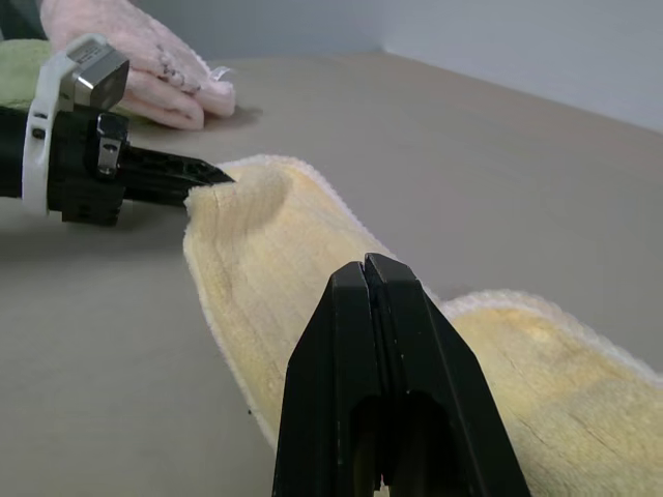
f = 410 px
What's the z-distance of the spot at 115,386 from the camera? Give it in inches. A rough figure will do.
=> about 7 in
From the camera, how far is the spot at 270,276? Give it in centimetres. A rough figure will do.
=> about 21 cm
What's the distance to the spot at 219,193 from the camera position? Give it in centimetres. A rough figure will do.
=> about 24 cm
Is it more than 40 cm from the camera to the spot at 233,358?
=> no
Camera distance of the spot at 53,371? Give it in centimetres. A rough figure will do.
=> about 18 cm
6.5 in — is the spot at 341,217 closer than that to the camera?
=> no
